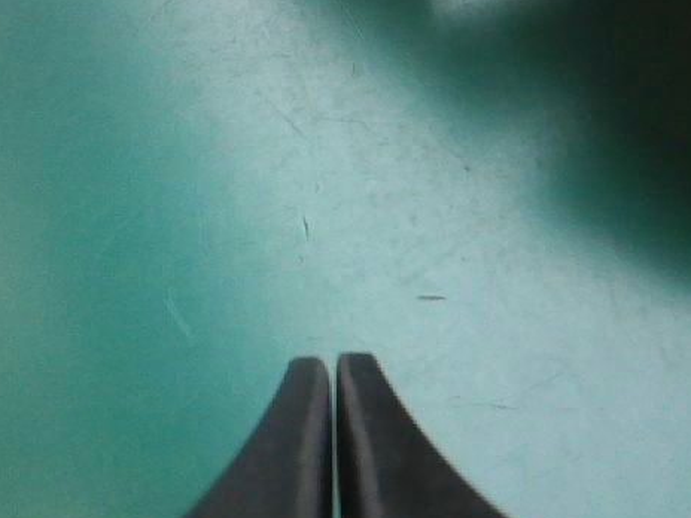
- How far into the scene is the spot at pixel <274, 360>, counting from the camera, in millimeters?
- 246 millimeters
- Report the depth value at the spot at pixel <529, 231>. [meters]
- 0.258 meters
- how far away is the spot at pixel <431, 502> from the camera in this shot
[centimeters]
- 7.7 centimeters
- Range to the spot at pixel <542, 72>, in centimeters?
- 28.0 centimeters
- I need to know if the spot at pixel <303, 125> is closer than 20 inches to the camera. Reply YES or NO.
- YES
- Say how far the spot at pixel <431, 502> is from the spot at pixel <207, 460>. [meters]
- 0.172 meters
